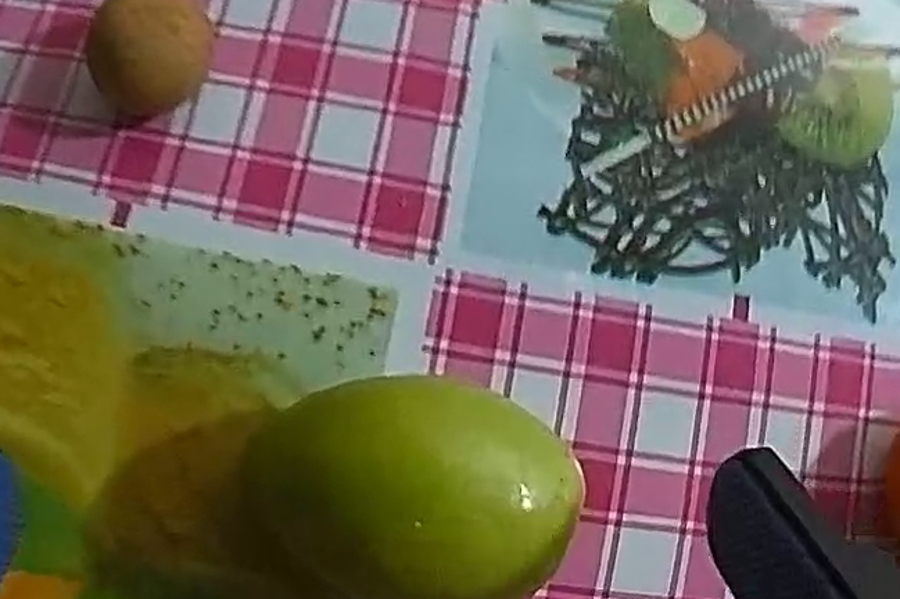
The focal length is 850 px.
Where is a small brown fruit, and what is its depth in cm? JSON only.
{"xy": [146, 54], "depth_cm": 15.1}
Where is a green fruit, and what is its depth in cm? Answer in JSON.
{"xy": [423, 498], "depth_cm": 11.4}
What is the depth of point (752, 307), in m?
0.156
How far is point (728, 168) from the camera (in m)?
0.166
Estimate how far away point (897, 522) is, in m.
0.130
